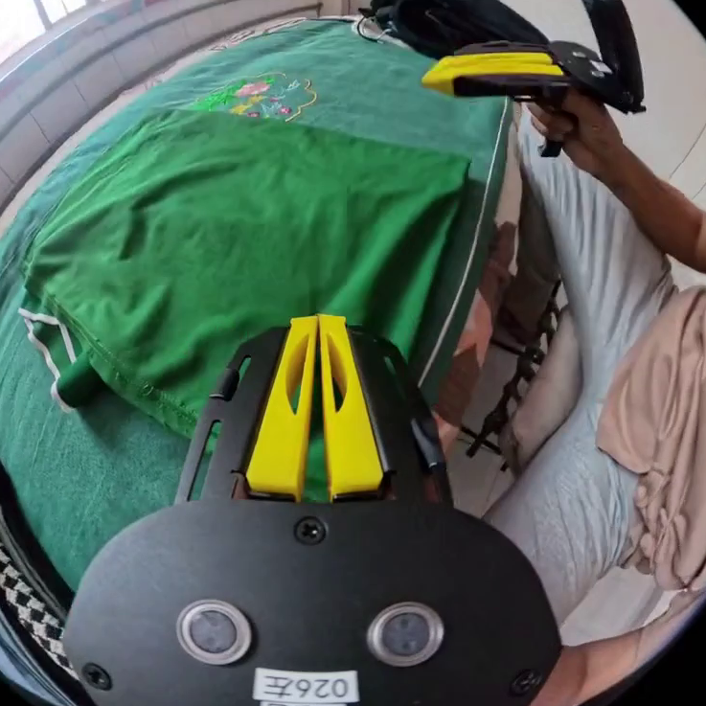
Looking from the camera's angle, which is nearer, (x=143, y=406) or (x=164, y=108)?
(x=143, y=406)

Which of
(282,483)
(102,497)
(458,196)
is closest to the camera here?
(282,483)

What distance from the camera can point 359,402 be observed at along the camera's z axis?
86 mm

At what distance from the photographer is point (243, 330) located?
7.45 inches

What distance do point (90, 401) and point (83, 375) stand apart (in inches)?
1.16

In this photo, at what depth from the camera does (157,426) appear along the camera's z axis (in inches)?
6.91

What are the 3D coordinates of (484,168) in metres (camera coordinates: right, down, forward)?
(0.180, -0.232, 0.279)

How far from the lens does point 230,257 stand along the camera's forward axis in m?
0.200

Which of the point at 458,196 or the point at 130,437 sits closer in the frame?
the point at 130,437

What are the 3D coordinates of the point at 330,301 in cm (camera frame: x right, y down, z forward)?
(-1.7, -4.0, 20.3)

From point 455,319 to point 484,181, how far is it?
20.4 centimetres

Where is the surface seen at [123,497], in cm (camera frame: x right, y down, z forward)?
(-18.4, 12.9, 15.4)

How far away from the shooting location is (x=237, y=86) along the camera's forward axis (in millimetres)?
317

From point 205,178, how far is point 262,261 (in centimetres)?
14.6

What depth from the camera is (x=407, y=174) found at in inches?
9.73

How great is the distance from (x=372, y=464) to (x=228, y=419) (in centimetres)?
4.4

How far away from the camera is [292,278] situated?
0.204 metres

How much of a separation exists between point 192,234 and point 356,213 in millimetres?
155

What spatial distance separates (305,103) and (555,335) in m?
0.570

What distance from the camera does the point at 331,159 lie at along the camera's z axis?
0.838 feet

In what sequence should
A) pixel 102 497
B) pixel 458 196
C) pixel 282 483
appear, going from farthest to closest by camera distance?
pixel 458 196
pixel 102 497
pixel 282 483

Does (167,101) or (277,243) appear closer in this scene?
(277,243)

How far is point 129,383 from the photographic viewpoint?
16.3 centimetres
